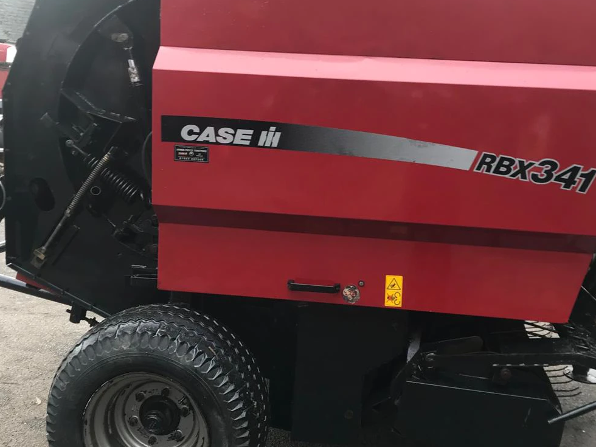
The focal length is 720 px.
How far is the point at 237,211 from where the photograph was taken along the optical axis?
2.71 metres

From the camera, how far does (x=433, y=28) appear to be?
256 cm

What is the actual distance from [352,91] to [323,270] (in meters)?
0.68

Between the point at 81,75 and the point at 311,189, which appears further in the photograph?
the point at 81,75

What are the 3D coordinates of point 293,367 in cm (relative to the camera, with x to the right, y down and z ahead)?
(-2, 64, 320)

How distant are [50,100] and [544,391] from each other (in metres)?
2.44

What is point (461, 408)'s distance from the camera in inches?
111

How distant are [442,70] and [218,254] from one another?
3.56 ft

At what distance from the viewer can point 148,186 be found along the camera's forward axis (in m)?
3.20

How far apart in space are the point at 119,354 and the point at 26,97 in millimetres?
1250

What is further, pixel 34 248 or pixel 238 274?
pixel 34 248

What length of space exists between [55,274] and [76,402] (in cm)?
73

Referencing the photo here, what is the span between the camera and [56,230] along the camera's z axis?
3312mm

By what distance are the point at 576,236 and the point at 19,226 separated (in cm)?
241

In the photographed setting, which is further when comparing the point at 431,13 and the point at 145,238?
the point at 145,238

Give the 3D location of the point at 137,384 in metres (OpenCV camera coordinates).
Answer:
(-0.66, 0.67, 3.00)

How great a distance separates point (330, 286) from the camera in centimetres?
276

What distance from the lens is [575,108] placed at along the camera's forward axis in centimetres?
244

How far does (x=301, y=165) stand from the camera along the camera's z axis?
263 centimetres

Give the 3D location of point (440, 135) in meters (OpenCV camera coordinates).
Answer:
(0.50, -0.31, 2.52)

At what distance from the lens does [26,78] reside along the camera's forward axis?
3219 mm
